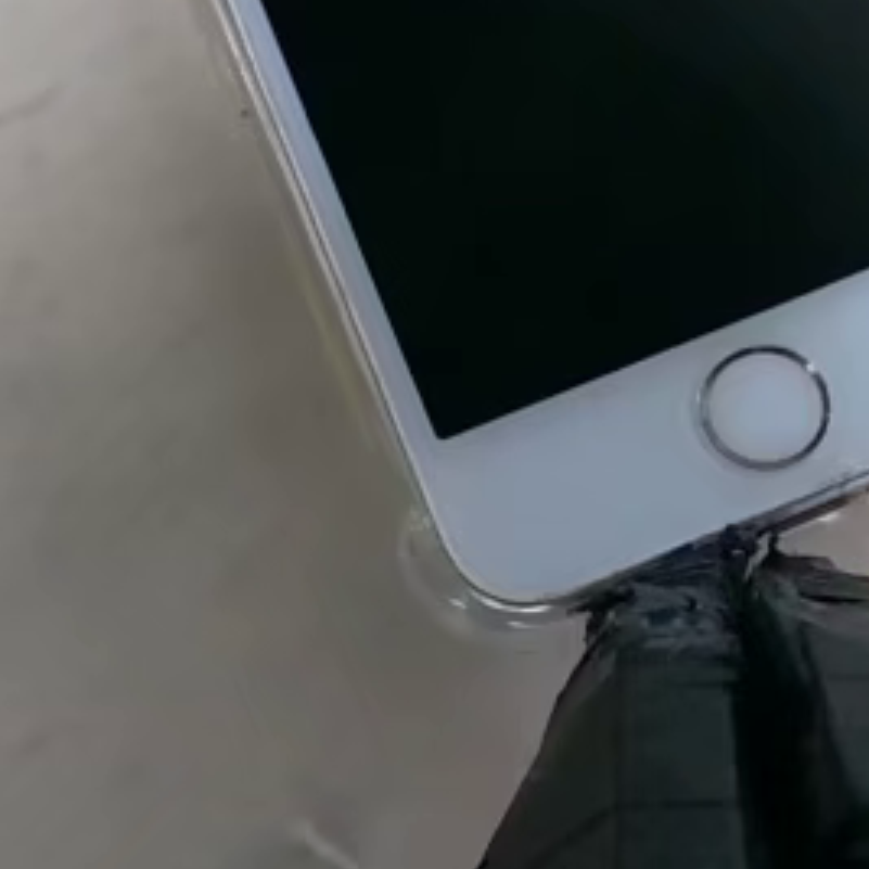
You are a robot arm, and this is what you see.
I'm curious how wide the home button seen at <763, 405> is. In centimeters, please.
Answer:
1.0 centimeters
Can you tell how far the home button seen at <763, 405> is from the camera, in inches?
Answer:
4.0 inches
